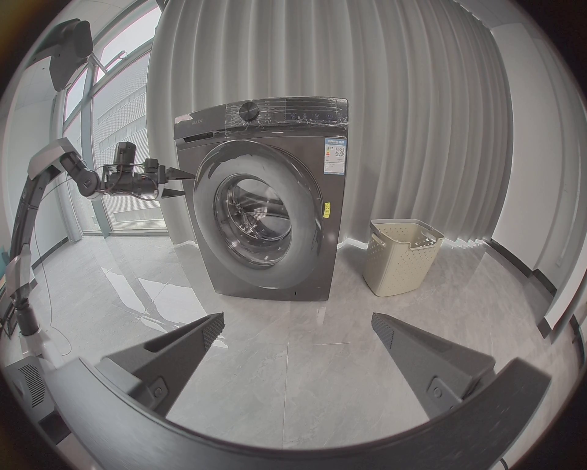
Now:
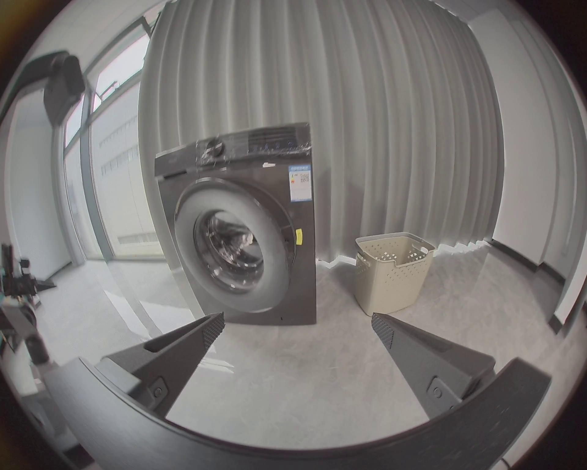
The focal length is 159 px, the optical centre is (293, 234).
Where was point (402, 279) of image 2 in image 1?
[412, 262]
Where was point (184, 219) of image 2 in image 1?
[206, 184]
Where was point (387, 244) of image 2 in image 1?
[398, 229]
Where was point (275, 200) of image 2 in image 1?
[308, 171]
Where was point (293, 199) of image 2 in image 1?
[325, 172]
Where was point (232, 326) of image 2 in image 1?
[243, 301]
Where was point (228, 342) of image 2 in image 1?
[239, 317]
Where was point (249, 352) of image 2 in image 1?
[261, 327]
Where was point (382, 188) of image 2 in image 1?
[395, 175]
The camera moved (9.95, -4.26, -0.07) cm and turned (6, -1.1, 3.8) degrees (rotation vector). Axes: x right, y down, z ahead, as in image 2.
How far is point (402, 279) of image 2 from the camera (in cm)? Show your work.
Same point in image 1: (412, 262)
Lens distortion: too large to triangulate
Estimated depth ≈ 62.3 cm
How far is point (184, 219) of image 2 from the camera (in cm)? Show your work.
Same point in image 1: (206, 184)
Lens distortion: too large to triangulate
Estimated depth ≈ 52.7 cm
